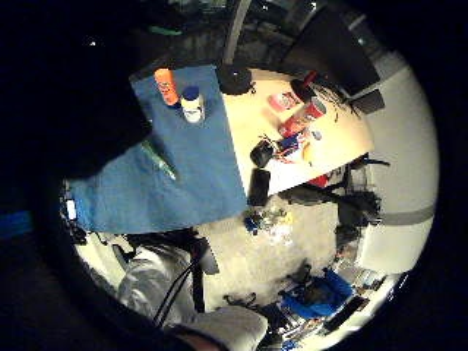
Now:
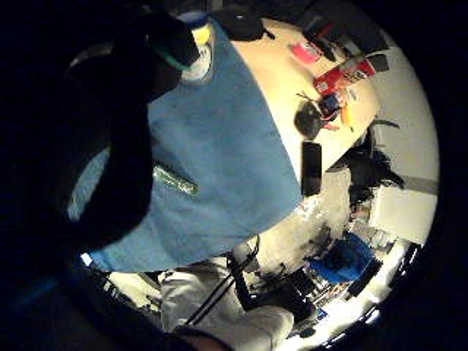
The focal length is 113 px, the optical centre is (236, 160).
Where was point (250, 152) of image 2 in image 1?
[215, 167]
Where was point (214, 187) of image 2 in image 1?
[188, 181]
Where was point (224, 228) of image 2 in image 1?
[188, 210]
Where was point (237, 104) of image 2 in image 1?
[214, 138]
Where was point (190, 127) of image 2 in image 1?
[185, 146]
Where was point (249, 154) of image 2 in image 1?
[213, 167]
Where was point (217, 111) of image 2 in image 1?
[202, 140]
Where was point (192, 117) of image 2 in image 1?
[188, 141]
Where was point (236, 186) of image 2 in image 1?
[201, 184]
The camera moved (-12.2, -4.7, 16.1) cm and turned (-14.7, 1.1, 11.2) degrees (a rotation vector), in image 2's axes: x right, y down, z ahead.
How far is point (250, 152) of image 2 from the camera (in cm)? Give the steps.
In image 1: (215, 167)
Lens distortion: small
With the camera's turn undone = (215, 167) rotated by (14.7, -1.1, -11.2) degrees = (211, 142)
Parallax in x = 211 - 250 = -39 px
Pixels from centre = 211 - 236 = -25 px
Depth = (focal length * move right - pixels from centre * move ahead) / parallax = (113 * (-12.2) - (-25) * 16.1) / (-39) = (-1378.6 - (-402.5)) / (-39) = -976.1 / (-39) = 25.0 cm
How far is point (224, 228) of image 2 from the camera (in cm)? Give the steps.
In image 1: (188, 210)
Lens distortion: too large to triangulate
Depth by eye: about 23.2 cm
